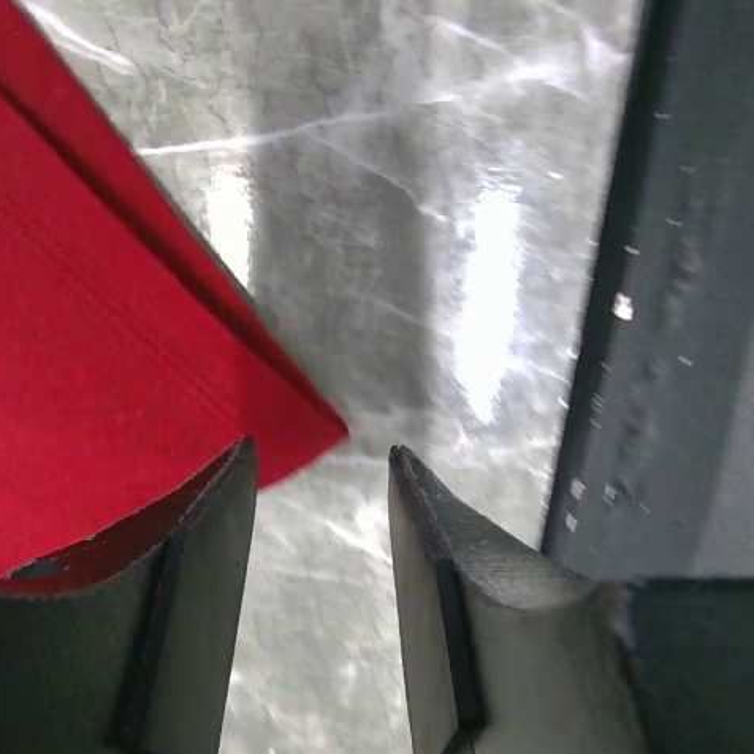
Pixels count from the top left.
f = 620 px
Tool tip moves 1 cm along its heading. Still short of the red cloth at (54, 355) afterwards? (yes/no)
Yes
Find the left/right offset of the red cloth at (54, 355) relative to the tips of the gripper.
6.9 cm to the left
